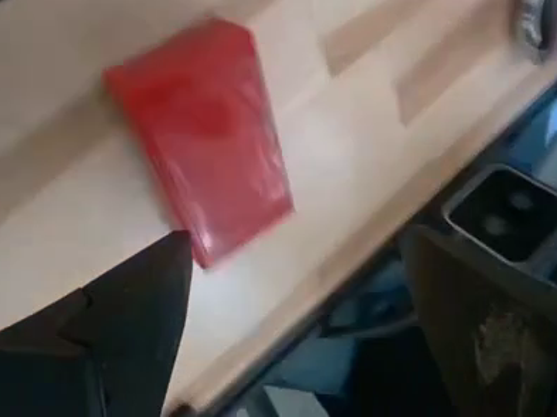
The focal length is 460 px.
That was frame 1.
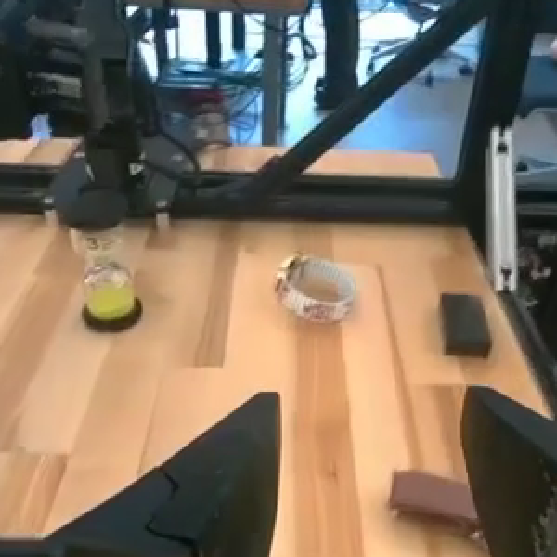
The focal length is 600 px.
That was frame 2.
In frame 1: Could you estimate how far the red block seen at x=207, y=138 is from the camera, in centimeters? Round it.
approx. 12 centimetres
